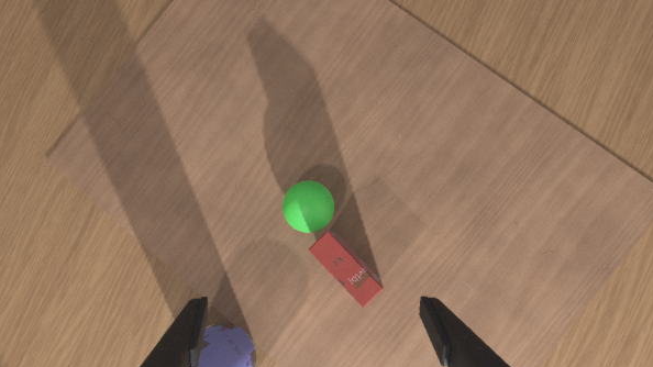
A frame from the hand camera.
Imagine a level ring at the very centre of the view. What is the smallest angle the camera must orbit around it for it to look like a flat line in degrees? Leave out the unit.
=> 83
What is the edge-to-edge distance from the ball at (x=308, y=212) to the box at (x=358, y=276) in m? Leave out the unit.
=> 0.007
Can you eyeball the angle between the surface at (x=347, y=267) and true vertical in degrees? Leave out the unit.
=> 90
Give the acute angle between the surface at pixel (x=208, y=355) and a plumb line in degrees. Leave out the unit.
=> 0
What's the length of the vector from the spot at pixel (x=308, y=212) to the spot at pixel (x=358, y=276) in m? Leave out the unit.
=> 0.070
